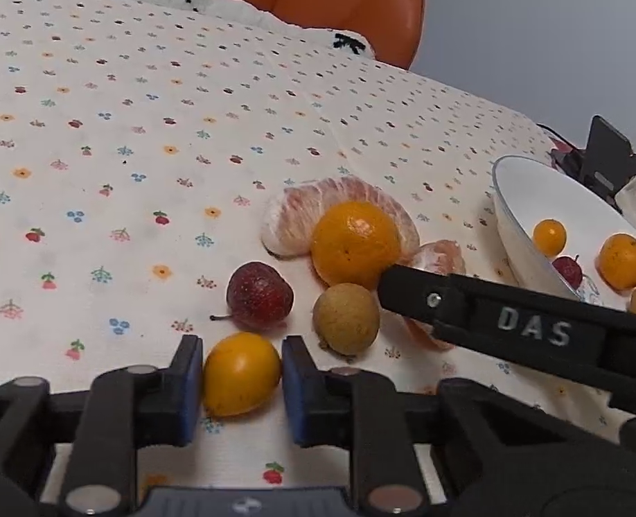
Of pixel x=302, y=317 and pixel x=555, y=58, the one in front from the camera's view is pixel x=302, y=317.
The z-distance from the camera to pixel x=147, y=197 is 21.9 centimeters.
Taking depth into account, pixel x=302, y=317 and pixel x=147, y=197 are 8.6 centimeters apart.
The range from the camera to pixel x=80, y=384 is 14.3 centimeters.
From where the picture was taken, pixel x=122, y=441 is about 7.4 centimeters away.
